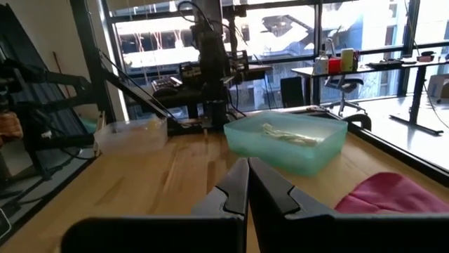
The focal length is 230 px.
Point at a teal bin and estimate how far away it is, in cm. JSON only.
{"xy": [302, 159], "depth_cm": 44.3}
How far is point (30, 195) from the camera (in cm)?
206.5
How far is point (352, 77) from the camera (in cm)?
329.2
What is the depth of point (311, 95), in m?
2.788
